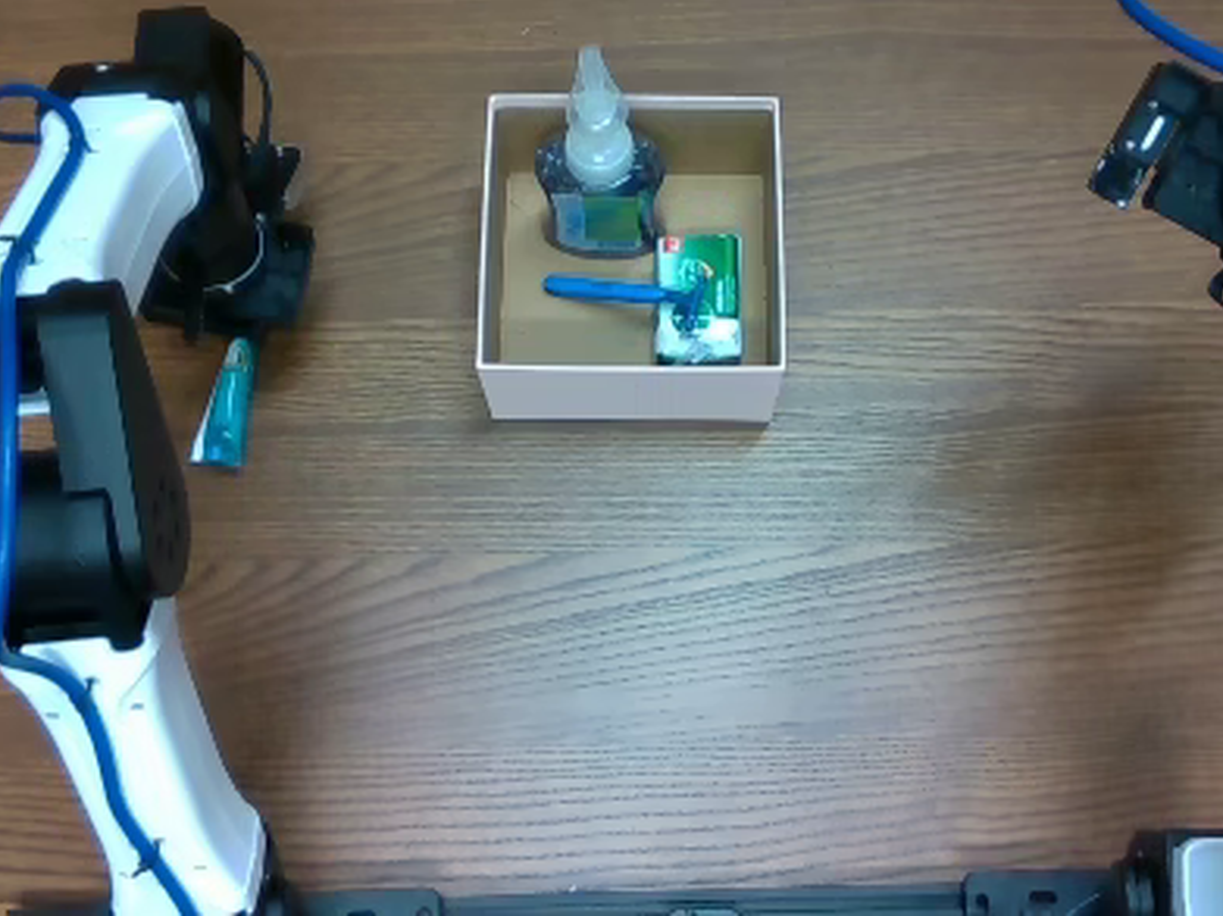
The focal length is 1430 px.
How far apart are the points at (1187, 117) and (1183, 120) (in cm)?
0.7
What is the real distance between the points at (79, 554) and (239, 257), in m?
0.32
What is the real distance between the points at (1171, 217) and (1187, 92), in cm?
6.3
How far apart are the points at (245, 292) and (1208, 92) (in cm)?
53.6
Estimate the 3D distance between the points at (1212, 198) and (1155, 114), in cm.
4.8
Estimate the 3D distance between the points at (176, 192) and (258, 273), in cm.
18.1
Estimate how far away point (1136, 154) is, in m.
0.67
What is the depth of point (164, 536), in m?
0.55
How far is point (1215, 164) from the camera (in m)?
0.65
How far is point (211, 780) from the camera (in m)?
0.66
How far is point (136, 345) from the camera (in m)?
0.53
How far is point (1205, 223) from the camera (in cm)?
64.8
